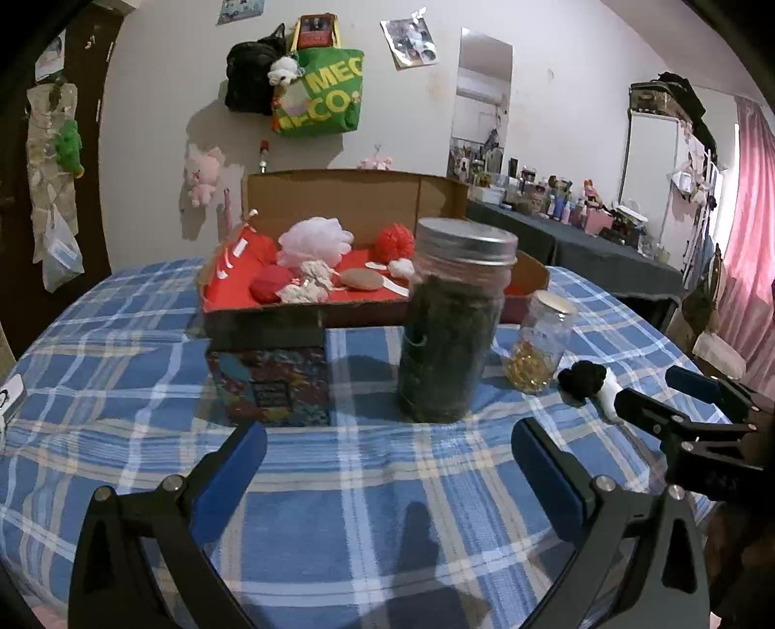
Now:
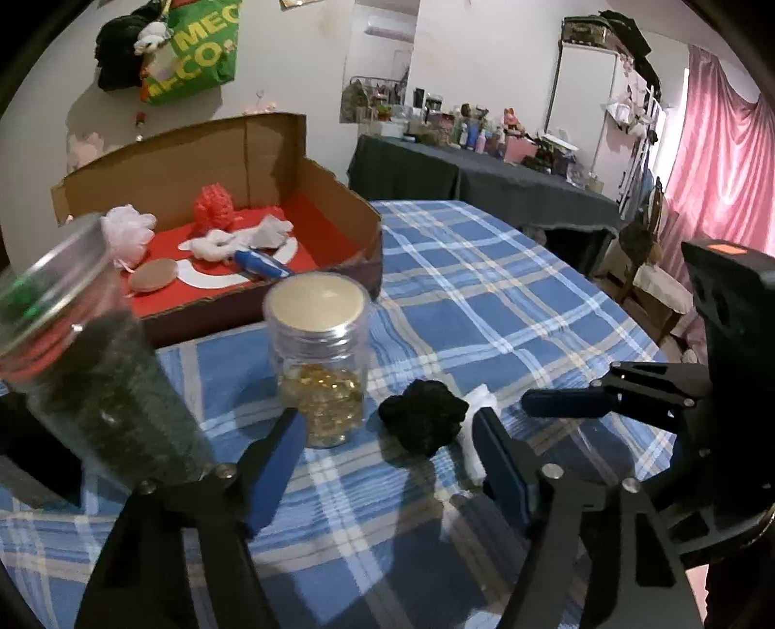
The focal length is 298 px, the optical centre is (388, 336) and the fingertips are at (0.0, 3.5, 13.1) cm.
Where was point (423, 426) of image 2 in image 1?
[589, 378]
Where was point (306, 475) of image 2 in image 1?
[527, 405]
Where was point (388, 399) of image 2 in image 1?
[563, 370]
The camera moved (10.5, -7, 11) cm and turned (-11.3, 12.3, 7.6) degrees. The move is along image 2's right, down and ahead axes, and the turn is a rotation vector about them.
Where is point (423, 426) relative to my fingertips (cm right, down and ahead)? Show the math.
Same point in image 1: (589, 378)
Lens distortion: noticeable, but triangulation still works here
Without the rotation = (589, 378) rotated by (11.3, -12.3, -7.6) degrees = (506, 297)
Shift in y = 297 - 426 = -129 px
Pixels from centre = 297 - 336 = -39 px
Depth = (focal length × move down - pixels from centre × move ahead) / shift = (298 × (-7) - (-39) × 11) / (-129) = (-2086 - (-429)) / (-129) = -1657 / (-129) = 12.8 cm
Right of the camera ≈ 1.6 cm
Down from the camera ≈ 4.1 cm
Offset = (right, down, depth) - fingertips = (1.6, 4.1, 12.8) - (0.0, 3.5, 13.1) = (1.6, 0.6, -0.3) cm
If I closed now, would that point be between the fingertips? yes
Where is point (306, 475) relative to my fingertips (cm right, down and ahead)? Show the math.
Same point in image 1: (527, 405)
Lens distortion: too large to triangulate
Depth ≈ 13.0 cm
Right of the camera ≈ -4.0 cm
Down from the camera ≈ 6.8 cm
Offset = (right, down, depth) - fingertips = (-4.0, 6.8, 13.0) - (0.0, 3.5, 13.1) = (-4.0, 3.3, -0.1) cm
If I closed now, would that point be between the fingertips? no
